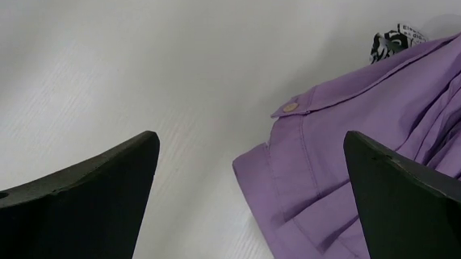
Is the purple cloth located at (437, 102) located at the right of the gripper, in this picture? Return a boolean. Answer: True
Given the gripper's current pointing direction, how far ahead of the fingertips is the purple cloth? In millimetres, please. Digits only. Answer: 69
